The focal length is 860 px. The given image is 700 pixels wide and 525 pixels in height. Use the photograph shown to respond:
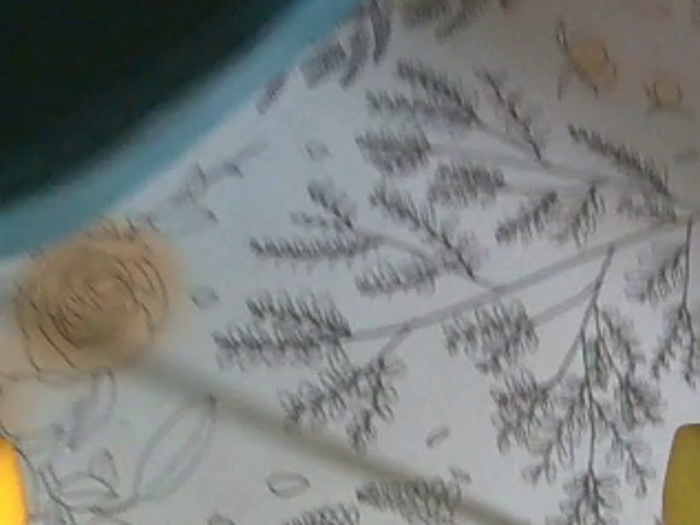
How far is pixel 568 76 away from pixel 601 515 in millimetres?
92

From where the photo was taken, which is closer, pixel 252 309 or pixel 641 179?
pixel 252 309

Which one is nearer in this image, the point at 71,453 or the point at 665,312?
the point at 71,453

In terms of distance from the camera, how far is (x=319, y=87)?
0.586 ft

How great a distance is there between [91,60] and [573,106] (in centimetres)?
10.4

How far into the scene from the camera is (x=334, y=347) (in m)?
0.17

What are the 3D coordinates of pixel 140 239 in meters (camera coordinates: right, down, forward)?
(-0.040, -0.005, 0.163)

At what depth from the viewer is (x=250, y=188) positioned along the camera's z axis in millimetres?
170

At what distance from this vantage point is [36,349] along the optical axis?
0.15m

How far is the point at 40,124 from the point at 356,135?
63 mm

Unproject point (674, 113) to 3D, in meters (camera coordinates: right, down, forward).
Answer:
(0.074, -0.034, 0.195)

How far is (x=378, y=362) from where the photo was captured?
0.17 metres

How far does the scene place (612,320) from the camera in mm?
179

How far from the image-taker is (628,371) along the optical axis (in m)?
0.18

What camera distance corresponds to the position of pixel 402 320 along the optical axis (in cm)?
17.0

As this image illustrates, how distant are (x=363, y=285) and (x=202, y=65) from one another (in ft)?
0.25

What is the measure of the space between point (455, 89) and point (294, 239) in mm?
50

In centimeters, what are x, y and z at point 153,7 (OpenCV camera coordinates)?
(-4.0, -5.2, 17.0)

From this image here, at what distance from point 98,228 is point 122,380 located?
0.03 metres

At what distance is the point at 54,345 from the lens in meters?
0.16

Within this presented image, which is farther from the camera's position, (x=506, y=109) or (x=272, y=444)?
(x=506, y=109)
